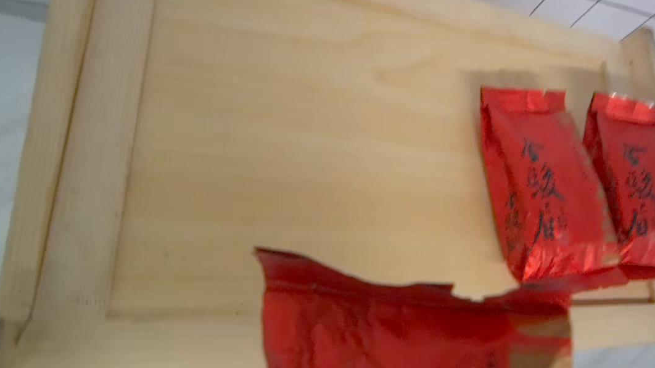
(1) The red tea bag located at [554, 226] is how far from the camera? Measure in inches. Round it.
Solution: That's 7 inches.
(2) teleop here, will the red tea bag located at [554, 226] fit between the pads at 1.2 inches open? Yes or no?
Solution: no
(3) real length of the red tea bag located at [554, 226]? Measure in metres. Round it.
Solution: Around 0.09 metres long.
